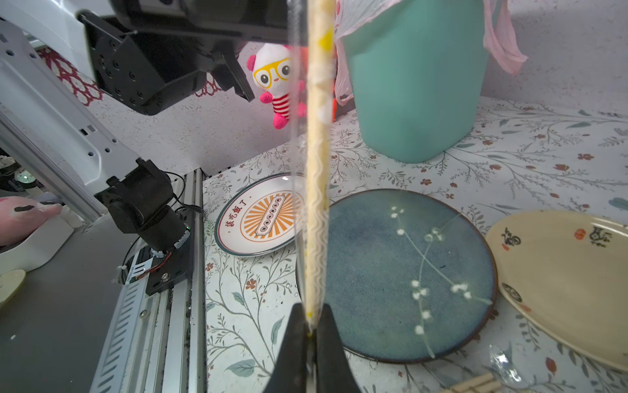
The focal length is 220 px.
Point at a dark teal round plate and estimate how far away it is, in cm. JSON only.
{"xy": [410, 311], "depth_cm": 21.9}
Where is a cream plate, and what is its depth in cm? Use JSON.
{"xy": [559, 252], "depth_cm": 22.9}
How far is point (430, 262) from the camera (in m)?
0.25
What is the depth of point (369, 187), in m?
0.40
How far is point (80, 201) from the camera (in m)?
0.58
